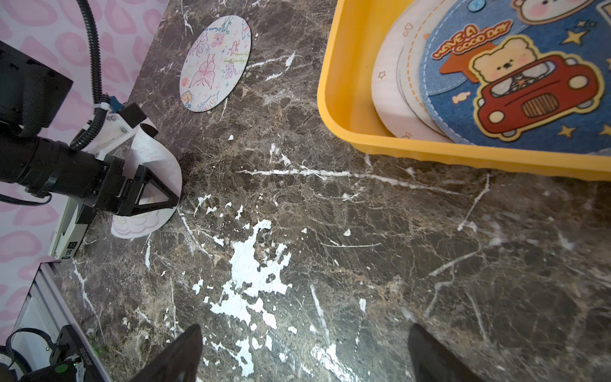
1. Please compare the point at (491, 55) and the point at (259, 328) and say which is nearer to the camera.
The point at (491, 55)
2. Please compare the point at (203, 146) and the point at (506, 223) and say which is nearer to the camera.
The point at (506, 223)
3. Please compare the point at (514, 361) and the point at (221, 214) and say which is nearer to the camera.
The point at (514, 361)
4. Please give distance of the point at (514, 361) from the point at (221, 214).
Roughly 33.8 centimeters
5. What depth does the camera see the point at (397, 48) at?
Roughly 23.7 centimeters
